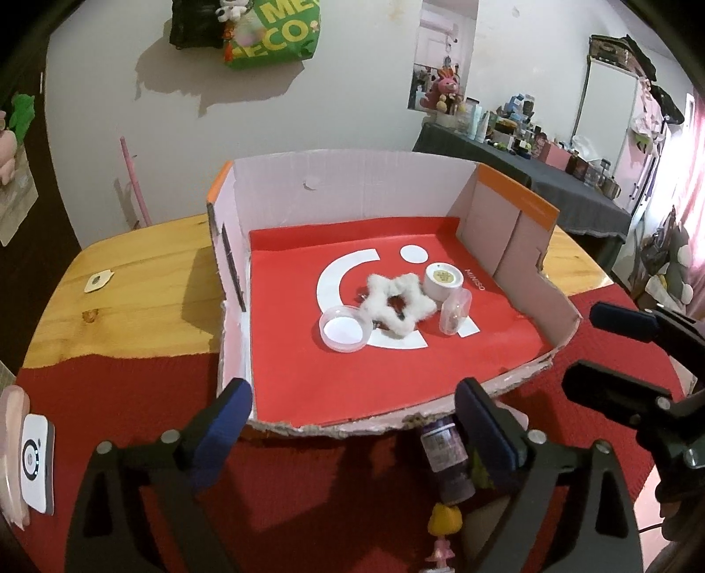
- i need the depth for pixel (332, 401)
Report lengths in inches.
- about 6.7 inches
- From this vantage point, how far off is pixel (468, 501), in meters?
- about 0.127 meters
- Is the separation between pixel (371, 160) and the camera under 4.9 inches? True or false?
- false
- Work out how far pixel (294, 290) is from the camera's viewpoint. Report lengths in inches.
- about 9.6 inches
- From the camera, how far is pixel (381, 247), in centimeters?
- about 30.2 centimeters
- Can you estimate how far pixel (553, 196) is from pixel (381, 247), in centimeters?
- about 76.3 centimeters
